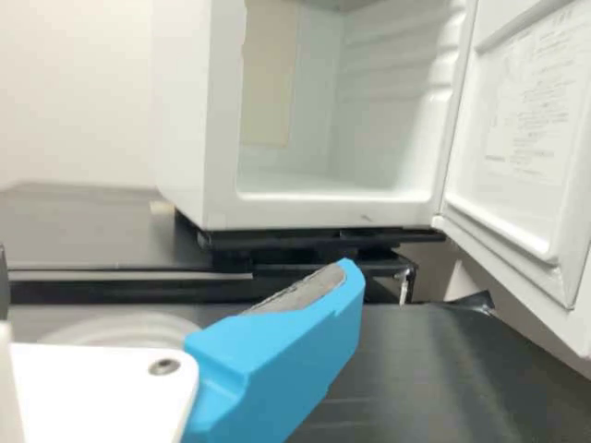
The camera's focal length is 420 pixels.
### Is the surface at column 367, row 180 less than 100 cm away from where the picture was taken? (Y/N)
Y

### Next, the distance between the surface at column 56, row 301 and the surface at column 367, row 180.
roughly 45.3 cm

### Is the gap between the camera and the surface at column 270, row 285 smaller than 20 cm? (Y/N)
N

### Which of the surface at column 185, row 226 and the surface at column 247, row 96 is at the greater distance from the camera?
the surface at column 247, row 96

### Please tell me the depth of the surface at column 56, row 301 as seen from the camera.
roughly 38.5 cm

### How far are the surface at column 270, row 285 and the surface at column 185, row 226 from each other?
roughly 20.2 cm

